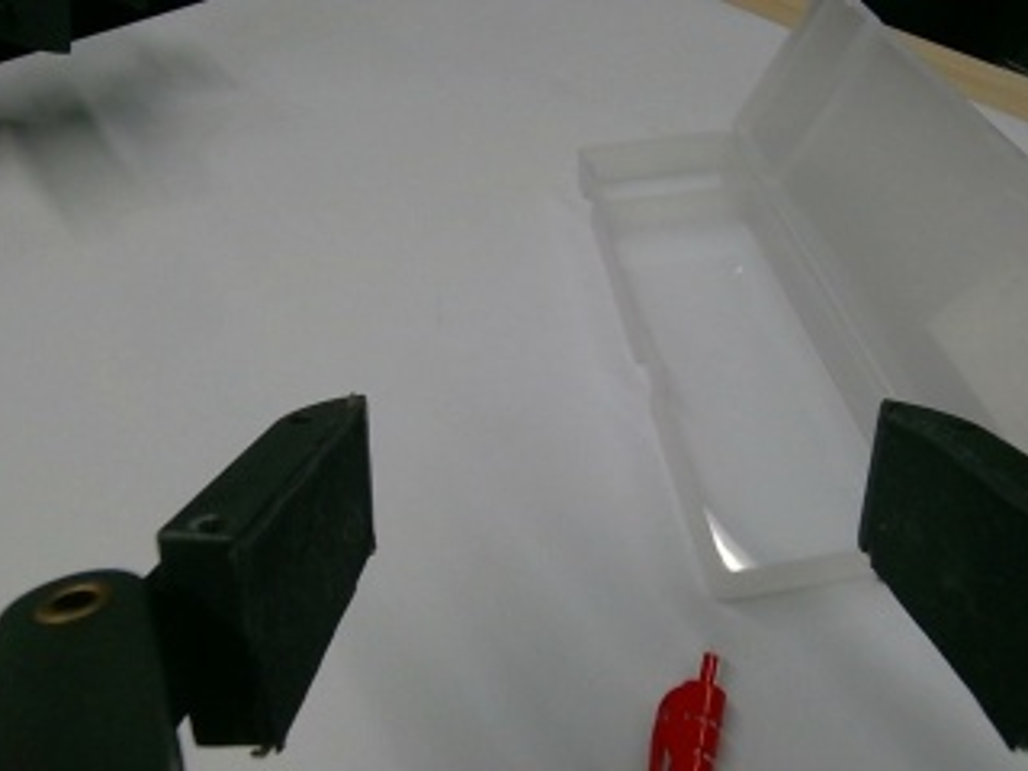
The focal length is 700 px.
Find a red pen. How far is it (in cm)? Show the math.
Pixel: (682, 714)
Edge pixels: (660, 708), (720, 718)
Size in pixels = sqrt((720 - 660)^2 + (718 - 708)^2) = 61 px
Real size ≈ 1.5 cm
Depth = focal length * real size / size in pixels = 700 * 1.5 / 61 = 17.2 cm
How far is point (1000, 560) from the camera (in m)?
0.07
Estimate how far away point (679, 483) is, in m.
0.23
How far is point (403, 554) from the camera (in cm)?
21.4
